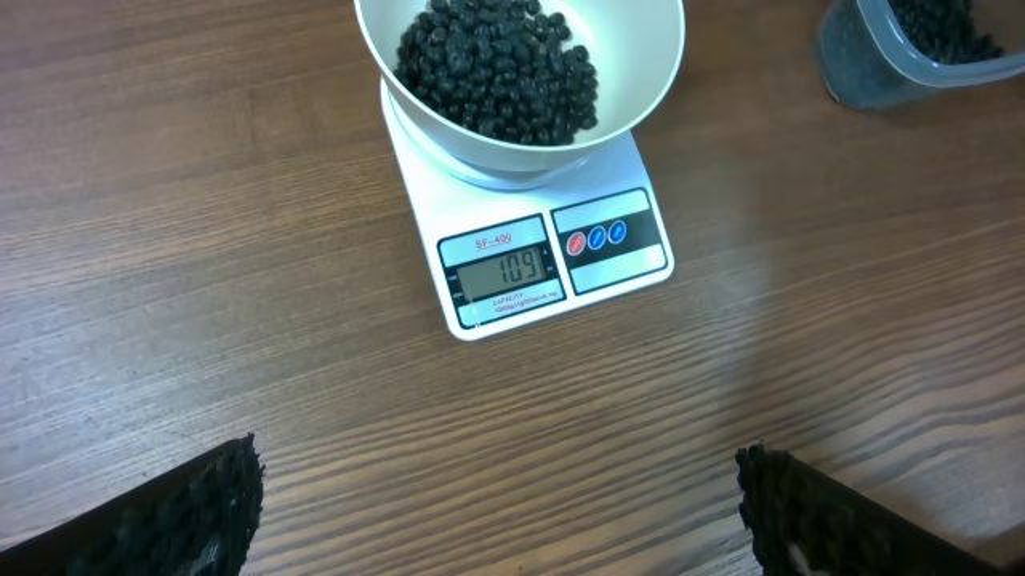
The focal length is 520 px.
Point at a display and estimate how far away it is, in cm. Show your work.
Position in the image: (514, 269)
Endpoints: (462, 285), (540, 261)
Size in pixels = √((540 - 462)² + (285 - 261)²) = 82 px
True size ≈ 5.0 cm
Depth = focal length · true size / size in pixels = 520 · 5.0 / 82 = 31.7 cm
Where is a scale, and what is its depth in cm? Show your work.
Position in the image: (546, 240)
Endpoints: (414, 215), (637, 148)
Size in pixels = √((637 - 414)² + (215 - 148)²) = 233 px
True size ≈ 15.1 cm
Depth = focal length · true size / size in pixels = 520 · 15.1 / 233 = 33.7 cm
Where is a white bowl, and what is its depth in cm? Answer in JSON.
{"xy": [628, 31], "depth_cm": 30.8}
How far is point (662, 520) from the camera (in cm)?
31.9
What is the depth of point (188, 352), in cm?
28.9
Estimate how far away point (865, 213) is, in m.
0.394
